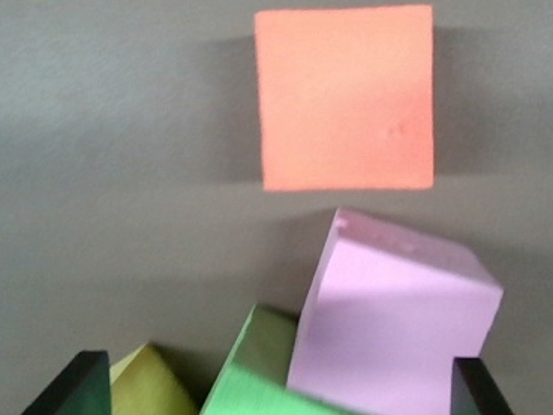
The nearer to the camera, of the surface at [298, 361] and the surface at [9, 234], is the surface at [298, 361].
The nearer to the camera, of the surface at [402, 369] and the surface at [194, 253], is the surface at [402, 369].
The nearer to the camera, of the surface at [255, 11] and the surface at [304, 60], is the surface at [304, 60].
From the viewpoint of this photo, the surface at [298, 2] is 25.0 centimetres away.
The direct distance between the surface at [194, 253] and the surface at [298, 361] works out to 8.4 centimetres.
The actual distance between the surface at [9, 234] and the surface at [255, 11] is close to 15.8 centimetres.
